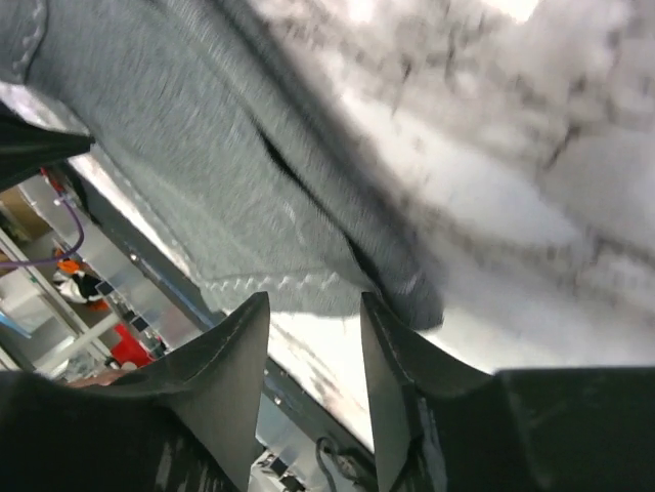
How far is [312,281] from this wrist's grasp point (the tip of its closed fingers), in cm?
4.0

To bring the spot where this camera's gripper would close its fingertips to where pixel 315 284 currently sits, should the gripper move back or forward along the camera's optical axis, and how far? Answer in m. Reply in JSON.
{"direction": "forward", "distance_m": 0.040}

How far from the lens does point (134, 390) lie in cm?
6.3

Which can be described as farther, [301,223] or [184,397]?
[301,223]

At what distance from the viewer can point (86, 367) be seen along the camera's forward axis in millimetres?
2093

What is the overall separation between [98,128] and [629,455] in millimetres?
304

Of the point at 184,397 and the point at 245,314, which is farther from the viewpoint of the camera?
the point at 245,314

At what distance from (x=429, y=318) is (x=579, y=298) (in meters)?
0.049

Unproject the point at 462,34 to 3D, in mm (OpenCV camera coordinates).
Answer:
(28, -46, 86)

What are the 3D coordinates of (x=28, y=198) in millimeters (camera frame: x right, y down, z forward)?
(-687, -113, 903)

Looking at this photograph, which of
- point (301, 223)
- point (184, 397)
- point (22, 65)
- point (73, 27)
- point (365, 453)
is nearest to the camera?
point (184, 397)

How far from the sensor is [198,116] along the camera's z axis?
0.565ft

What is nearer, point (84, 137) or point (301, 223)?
point (301, 223)

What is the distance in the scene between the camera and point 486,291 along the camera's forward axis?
13.0 centimetres

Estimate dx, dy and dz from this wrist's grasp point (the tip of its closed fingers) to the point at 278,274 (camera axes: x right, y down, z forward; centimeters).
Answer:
(-2.1, -0.6, 6.5)

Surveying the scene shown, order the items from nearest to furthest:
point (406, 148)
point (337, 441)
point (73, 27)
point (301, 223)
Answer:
1. point (406, 148)
2. point (301, 223)
3. point (73, 27)
4. point (337, 441)

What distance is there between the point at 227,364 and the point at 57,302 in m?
2.363

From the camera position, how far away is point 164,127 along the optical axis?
0.198m

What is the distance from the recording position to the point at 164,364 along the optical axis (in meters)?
0.083

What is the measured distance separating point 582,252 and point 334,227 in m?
0.075

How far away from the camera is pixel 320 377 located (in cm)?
30.6

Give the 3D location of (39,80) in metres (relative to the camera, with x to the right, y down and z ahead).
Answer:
(-0.186, -0.107, 0.253)

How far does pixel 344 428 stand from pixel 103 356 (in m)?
2.119

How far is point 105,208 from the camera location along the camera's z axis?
0.437 m

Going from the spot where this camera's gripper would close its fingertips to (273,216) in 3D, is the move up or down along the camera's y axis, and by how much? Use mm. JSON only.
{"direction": "up", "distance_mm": 34}

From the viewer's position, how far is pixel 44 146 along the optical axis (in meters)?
0.242

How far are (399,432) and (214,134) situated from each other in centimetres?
14.2
